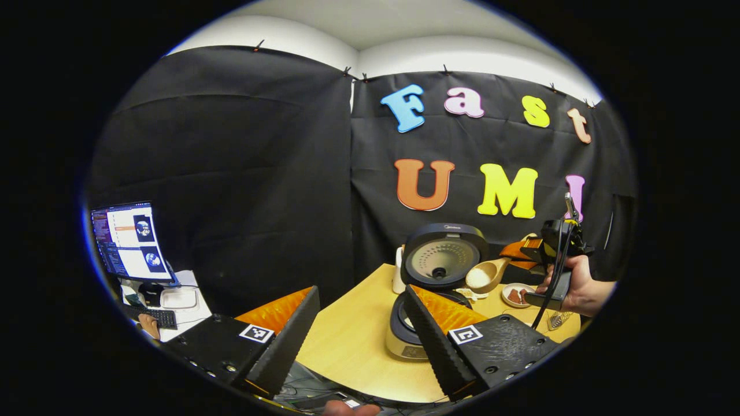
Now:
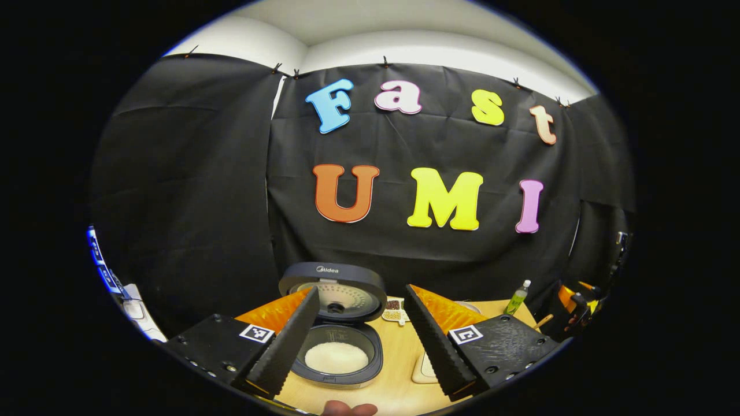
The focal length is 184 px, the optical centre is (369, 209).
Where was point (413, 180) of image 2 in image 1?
[482, 174]
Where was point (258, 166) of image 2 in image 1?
[342, 159]
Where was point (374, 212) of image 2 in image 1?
[450, 202]
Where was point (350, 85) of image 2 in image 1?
[420, 90]
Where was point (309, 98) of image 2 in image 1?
[383, 100]
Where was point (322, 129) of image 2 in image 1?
[401, 129]
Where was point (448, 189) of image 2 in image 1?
[511, 183]
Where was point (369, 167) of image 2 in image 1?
[446, 162]
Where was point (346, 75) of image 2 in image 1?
[414, 81]
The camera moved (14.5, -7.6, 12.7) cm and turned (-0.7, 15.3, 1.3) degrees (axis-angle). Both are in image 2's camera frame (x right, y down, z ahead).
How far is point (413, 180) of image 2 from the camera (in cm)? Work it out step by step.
Match in image 1: (482, 174)
Lens distortion: too large to triangulate
Depth by eye ≈ 77.1 cm
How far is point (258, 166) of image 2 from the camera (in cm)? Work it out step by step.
Match in image 1: (342, 159)
Lens distortion: too large to triangulate
Depth by eye ≈ 78.6 cm
